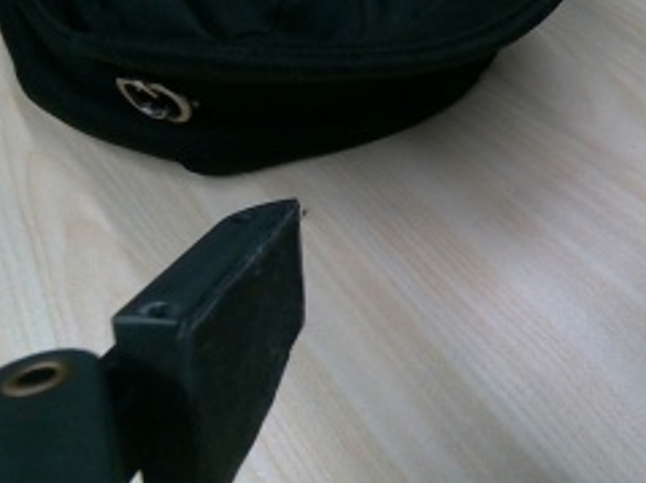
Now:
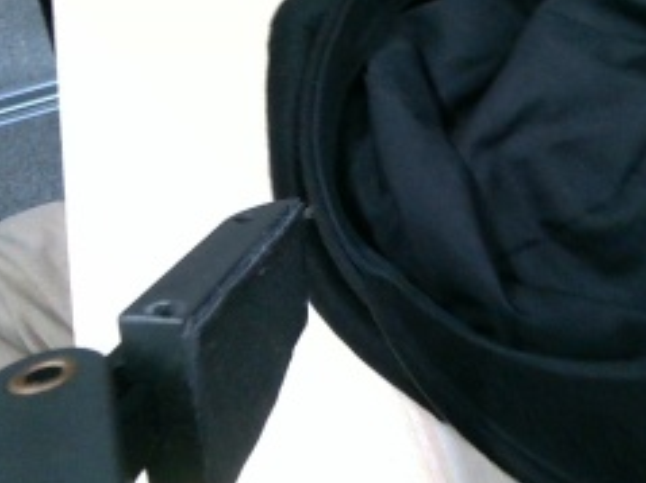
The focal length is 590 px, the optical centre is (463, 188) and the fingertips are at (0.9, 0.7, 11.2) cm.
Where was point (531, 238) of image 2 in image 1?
[254, 30]
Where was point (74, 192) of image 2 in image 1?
out of view
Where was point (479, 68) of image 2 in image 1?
out of view
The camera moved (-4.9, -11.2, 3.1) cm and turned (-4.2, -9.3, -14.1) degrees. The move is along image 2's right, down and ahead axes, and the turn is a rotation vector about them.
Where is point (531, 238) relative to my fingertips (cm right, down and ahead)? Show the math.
Match in image 1: (254, 30)
Lens distortion: small
Corrected for the turn = (254, 30) rotated by (4.2, 9.3, 14.1) degrees = (401, -45)
Parallax in y = -45 − 238 = -283 px
Pixels from centre = -45 − 188 = -233 px
Depth = (focal length × move down − pixels from centre × move ahead) ÷ parallax = (590 × (-11.2) − (-233) × 3.1) ÷ (-283) = (-6608 − (-722.3)) ÷ (-283) = -5885.7 ÷ (-283) = 20.8 cm
Right of the camera = (x − centre x) × depth ÷ focal length = (531 − 463) × 20.8 ÷ 590 = 2.4 cm
Down from the camera = (y − centre y) × depth ÷ focal length = (238 − 188) × 20.8 ÷ 590 = 1.8 cm
From the fingertips = (right, down, depth) − fingertips = (2.4, 1.8, 20.8) − (0.9, 0.7, 11.2) = (1.5, 1.1, 9.6) cm
Is that point where the fingertips would close? no
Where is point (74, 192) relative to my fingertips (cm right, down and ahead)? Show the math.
Match in image 1: out of view, so can't triangulate
Depth by eye ≈ 24.0 cm
Right of the camera ≈ -16.0 cm
Down from the camera ≈ 0.2 cm
From the fingertips = (right, down, depth) − fingertips = (-16.0, 0.2, 24.0) − (0.9, 0.7, 11.2) = (-16.9, -0.5, 12.8) cm
Is that point where the fingertips would close? no
